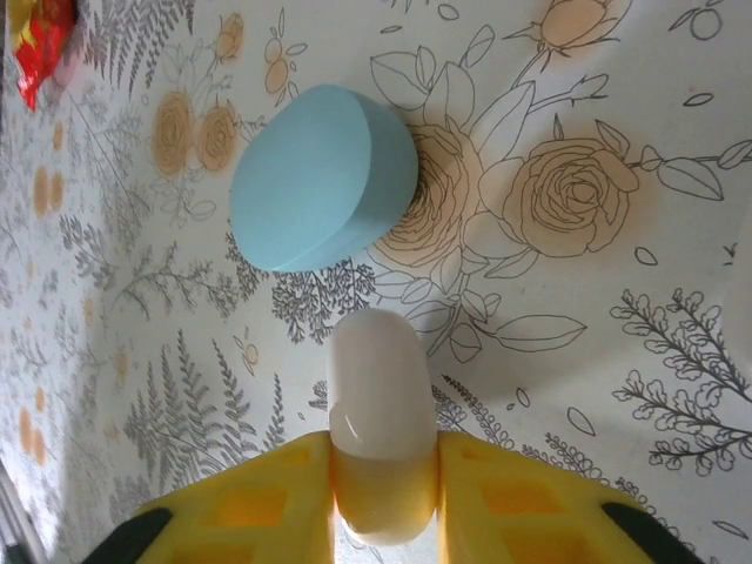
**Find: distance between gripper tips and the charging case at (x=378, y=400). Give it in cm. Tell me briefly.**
roughly 1.8 centimetres

